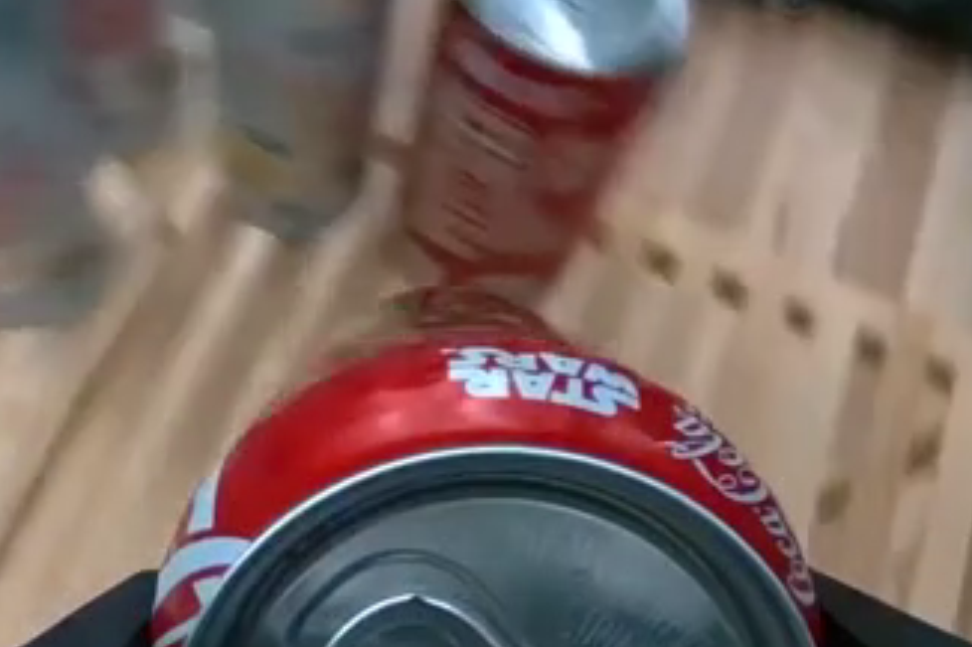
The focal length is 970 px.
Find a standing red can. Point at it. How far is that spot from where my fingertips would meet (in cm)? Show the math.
Where the fingertips would meet: pixel (474, 618), depth ≈ 11.0 cm
Standing red can: pixel (544, 67), depth ≈ 21.7 cm
Forward = object depth − fingertip depth = 21.7 − 11.0 = 10.7 cm
Right of the fingertips ≈ 2.6 cm
Down from the fingertips ≈ -10.5 cm
Distance = √(forward² + right² + down²) = √(10.7² + 2.6² + (-10.5)²) = 15.2 cm
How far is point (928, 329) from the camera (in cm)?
35.0
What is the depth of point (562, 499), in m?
0.081
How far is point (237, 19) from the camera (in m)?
0.240
